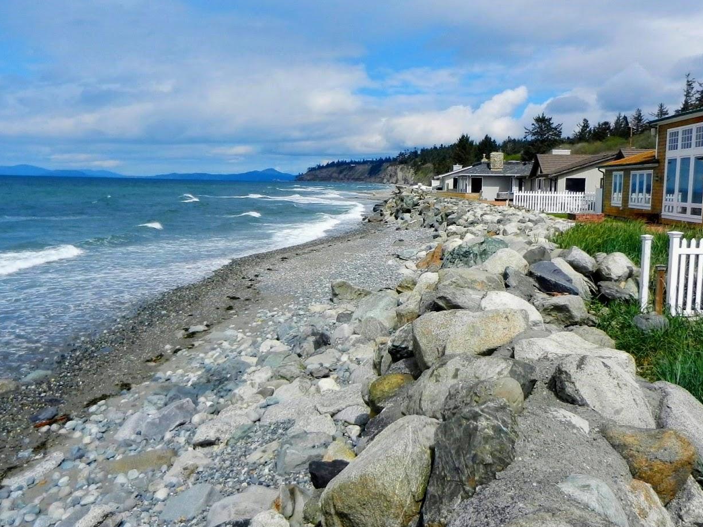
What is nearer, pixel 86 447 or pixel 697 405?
pixel 697 405

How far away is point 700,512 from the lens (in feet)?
12.6

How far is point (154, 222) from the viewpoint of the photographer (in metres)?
44.3

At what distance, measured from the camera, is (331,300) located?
606 inches

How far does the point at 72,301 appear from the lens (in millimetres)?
16779

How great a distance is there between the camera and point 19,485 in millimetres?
7341

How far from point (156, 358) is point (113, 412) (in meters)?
2.60

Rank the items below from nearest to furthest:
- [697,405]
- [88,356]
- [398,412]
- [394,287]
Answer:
1. [697,405]
2. [398,412]
3. [88,356]
4. [394,287]

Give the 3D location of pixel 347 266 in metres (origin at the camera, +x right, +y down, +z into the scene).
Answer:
(-0.13, 0.10, 21.15)

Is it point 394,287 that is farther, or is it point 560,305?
point 394,287

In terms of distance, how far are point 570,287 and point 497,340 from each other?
3.27 meters

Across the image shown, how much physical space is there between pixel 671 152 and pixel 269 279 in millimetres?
16743

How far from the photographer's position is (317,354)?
1016 centimetres

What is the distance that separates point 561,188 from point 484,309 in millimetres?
37000

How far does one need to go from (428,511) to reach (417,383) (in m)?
1.97

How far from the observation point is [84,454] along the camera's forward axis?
26.1 feet

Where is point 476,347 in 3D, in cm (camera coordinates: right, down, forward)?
(133, 89, 616)

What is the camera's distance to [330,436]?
6.26 m

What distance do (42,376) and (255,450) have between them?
6.13 metres

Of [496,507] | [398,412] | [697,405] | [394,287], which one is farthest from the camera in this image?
[394,287]

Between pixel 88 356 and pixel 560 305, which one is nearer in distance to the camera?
pixel 560 305

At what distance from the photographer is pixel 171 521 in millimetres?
5754

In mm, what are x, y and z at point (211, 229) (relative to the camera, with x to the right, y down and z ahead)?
(-9547, -2338, 40747)
